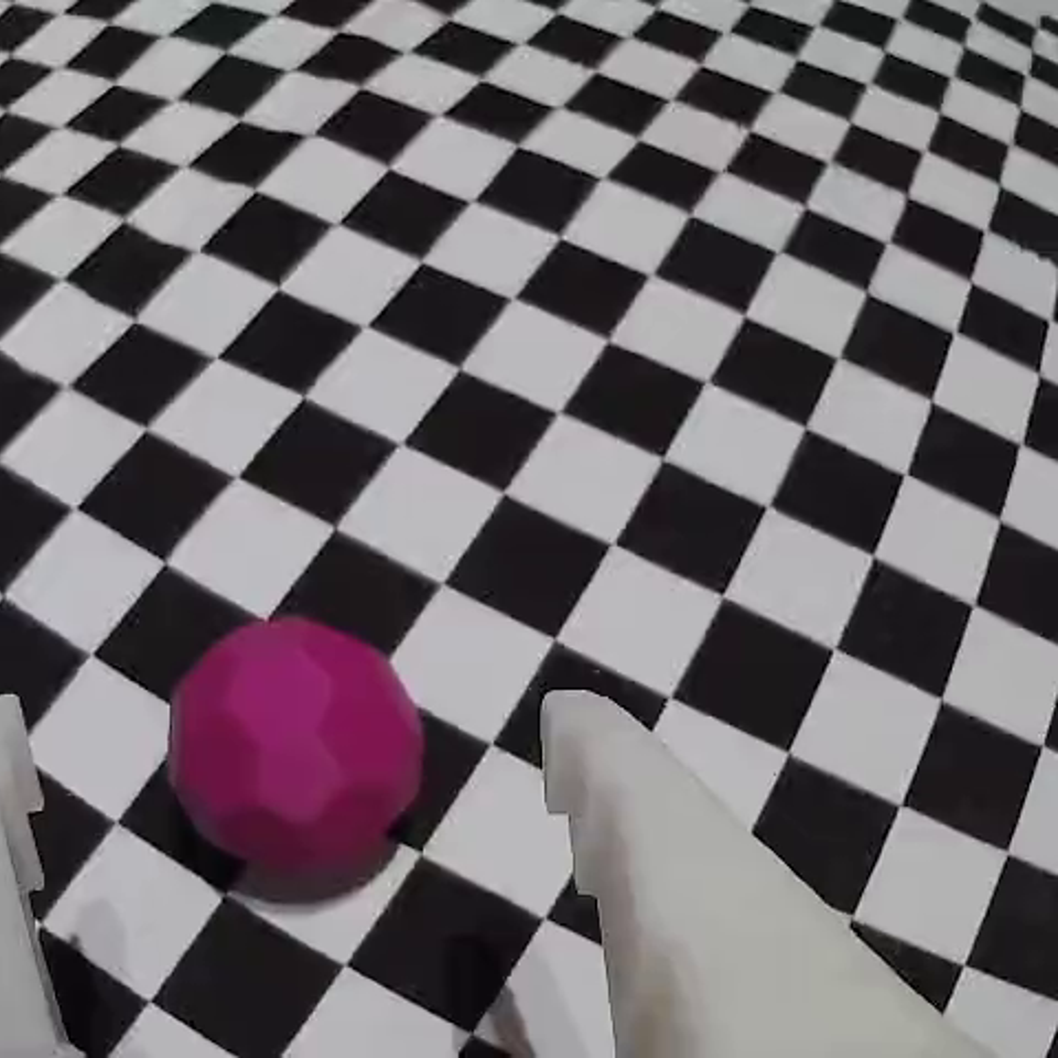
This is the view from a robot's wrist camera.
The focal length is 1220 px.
Along the camera's viewing axis, the pink ball is 143 mm out.
Side to side, the width of the pink ball is about 33 mm.
